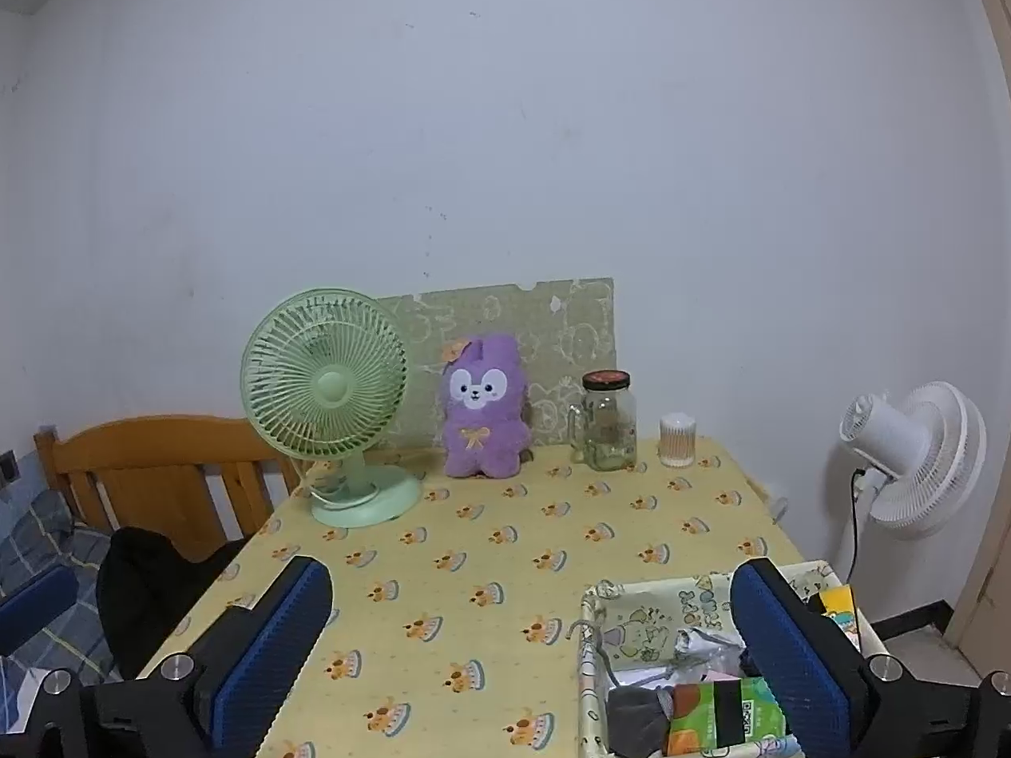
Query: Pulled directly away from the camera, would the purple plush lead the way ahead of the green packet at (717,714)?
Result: yes
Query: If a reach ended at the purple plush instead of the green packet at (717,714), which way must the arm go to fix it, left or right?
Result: right
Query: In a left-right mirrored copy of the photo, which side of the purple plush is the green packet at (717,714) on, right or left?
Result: left
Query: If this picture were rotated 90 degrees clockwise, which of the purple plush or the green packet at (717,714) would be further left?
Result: the green packet
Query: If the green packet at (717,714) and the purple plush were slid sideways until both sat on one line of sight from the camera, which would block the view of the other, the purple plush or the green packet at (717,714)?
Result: the green packet
